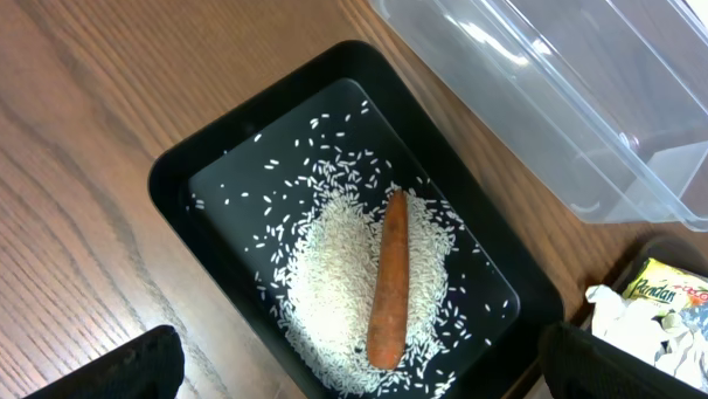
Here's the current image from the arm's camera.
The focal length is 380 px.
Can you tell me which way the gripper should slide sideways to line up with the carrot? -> right
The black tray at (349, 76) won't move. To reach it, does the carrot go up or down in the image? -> up
